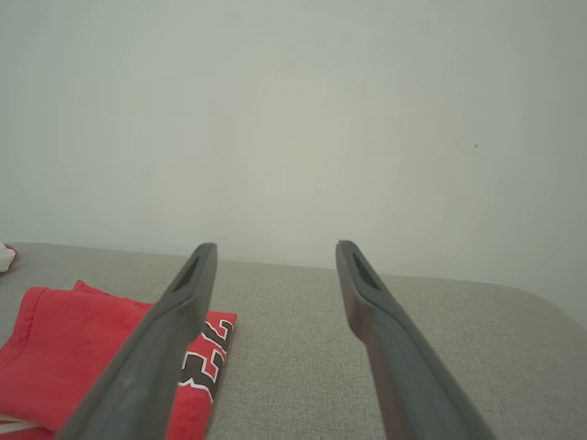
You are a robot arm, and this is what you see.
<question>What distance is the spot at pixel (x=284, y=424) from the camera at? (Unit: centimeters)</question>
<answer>Around 22.3 cm.</answer>
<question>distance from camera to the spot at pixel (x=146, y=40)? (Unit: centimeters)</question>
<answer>Around 58.7 cm.</answer>
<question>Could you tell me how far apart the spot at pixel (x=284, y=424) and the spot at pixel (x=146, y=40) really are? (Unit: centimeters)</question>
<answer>Around 68.3 cm.</answer>
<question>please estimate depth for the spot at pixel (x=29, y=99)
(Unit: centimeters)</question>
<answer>Around 65.4 cm.</answer>
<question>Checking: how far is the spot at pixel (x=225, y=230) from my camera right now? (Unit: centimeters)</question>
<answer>Around 66.1 cm.</answer>
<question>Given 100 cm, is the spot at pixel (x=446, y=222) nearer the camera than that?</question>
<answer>Yes.</answer>
